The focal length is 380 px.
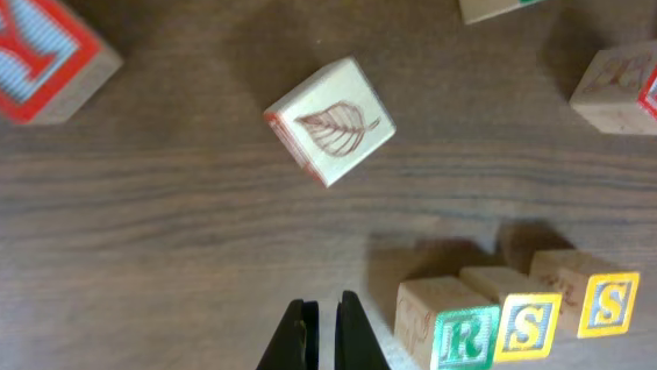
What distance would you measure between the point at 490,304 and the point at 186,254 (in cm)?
12.5

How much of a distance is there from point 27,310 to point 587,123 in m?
0.260

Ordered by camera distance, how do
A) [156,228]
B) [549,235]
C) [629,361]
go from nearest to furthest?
1. [156,228]
2. [549,235]
3. [629,361]

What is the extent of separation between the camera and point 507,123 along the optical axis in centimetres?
18.0

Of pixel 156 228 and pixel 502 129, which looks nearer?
pixel 156 228

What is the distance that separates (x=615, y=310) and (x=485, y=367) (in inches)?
2.81

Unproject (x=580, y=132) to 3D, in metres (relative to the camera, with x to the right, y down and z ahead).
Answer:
(0.127, -0.027, 0.194)

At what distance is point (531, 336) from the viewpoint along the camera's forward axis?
0.543 ft

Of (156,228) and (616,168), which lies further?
(616,168)

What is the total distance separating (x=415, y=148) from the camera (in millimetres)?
168

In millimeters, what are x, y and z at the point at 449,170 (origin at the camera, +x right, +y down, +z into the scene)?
(55, -7, 175)

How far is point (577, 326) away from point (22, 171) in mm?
234

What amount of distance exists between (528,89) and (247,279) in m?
0.155

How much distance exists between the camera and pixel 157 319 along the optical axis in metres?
0.147

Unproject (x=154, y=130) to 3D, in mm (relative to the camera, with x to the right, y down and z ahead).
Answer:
(-64, -20, 135)

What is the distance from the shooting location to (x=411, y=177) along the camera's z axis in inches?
6.67

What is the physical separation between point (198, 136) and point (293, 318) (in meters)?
0.085

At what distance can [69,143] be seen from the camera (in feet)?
0.417

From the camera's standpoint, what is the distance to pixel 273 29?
0.141 meters

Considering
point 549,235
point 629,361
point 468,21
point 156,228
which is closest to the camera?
point 156,228

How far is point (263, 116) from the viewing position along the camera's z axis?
14.6 centimetres

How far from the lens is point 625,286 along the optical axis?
0.581 feet
